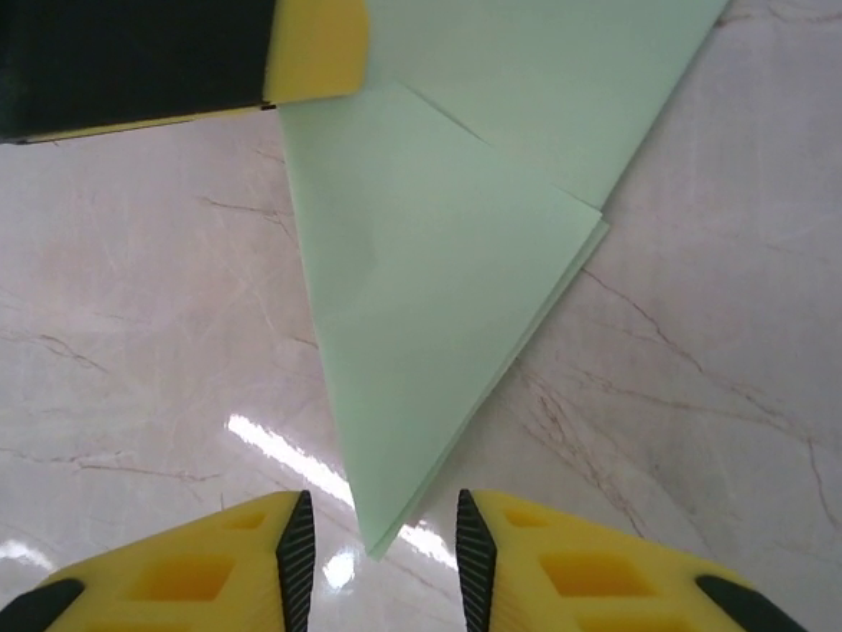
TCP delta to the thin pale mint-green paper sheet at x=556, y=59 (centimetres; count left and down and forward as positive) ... -4, -7, +8
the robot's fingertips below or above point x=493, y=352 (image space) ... below
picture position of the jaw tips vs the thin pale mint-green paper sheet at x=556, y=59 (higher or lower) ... lower
